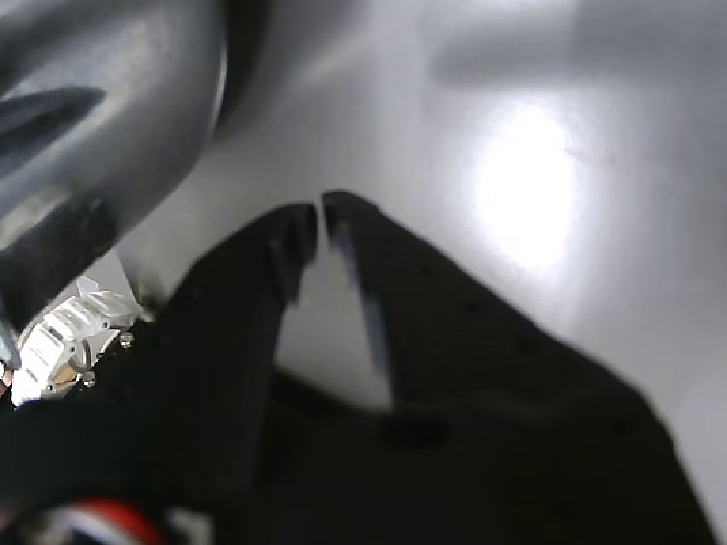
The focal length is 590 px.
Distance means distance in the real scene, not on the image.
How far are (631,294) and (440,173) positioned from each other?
5.9 centimetres

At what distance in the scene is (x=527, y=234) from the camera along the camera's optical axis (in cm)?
14.7

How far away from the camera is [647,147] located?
4.36 inches

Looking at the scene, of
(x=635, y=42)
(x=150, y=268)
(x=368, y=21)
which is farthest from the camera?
(x=150, y=268)

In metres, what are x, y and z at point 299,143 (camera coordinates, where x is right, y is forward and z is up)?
(-0.019, 0.175, 0.039)

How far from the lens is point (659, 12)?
0.09 metres

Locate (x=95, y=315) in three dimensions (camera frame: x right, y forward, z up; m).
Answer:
(-0.144, 0.291, -0.024)

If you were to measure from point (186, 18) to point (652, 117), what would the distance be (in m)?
0.11

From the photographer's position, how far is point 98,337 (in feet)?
0.97

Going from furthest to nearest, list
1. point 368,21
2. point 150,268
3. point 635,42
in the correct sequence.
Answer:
point 150,268
point 368,21
point 635,42

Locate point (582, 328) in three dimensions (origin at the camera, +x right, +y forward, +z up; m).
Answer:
(0.061, 0.155, -0.016)

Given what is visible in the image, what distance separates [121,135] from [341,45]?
6.0 centimetres

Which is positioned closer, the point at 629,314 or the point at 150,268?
the point at 629,314

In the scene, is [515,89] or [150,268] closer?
[515,89]

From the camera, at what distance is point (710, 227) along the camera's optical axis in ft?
0.37

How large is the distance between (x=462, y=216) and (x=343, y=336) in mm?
91

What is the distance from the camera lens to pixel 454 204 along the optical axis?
15.6 cm

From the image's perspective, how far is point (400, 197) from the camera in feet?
0.54

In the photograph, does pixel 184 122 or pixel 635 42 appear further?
pixel 184 122

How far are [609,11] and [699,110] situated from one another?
2.7 centimetres

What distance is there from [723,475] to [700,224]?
9.8 centimetres

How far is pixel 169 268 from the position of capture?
0.29 metres

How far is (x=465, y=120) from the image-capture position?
0.14 meters
